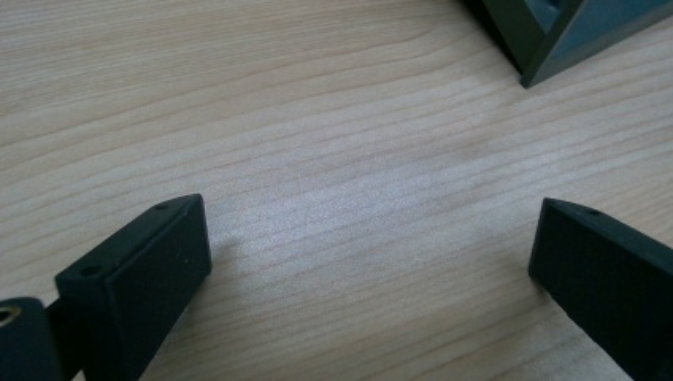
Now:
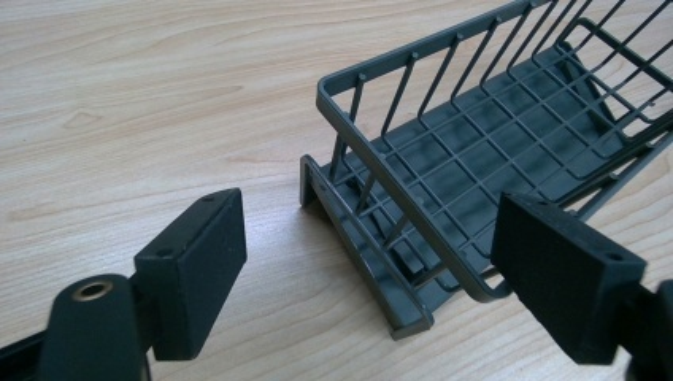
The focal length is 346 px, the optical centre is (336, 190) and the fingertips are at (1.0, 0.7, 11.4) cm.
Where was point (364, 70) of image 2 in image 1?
out of view
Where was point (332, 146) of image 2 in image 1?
out of view
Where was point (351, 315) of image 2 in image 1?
[462, 59]
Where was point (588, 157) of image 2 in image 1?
out of view
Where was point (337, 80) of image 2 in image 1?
out of view
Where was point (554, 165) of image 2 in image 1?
out of view
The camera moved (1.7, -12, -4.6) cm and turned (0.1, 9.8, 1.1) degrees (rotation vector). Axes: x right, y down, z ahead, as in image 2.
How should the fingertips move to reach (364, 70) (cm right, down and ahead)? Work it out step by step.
Same point in image 1: out of view, so can't triangulate
Depth by eye: about 12.7 cm
Right of the camera = (x - centre x) * depth / focal length = (364 - 336) * 12.7 / 346 = 1.0 cm
Down from the camera = (y - centre y) * depth / focal length = (70 - 190) * 12.7 / 346 = -4.4 cm
Offset = (right, down, depth) - fingertips = (1.0, -4.4, 12.7) - (1.0, 0.7, 11.4) = (0.0, -5.1, 1.3) cm
If I closed now, would that point be between the fingertips? no
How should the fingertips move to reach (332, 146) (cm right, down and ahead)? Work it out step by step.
Same point in image 1: out of view, so can't triangulate
Depth by eye: about 23.5 cm
Right of the camera = (x - centre x) * depth / focal length = (332 - 336) * 23.5 / 346 = -0.3 cm
Down from the camera = (y - centre y) * depth / focal length = (146 - 190) * 23.5 / 346 = -3.0 cm
Offset = (right, down, depth) - fingertips = (-0.3, -3.0, 23.5) - (1.0, 0.7, 11.4) = (-1.3, -3.7, 12.1) cm
If I closed now, would that point be between the fingertips? no
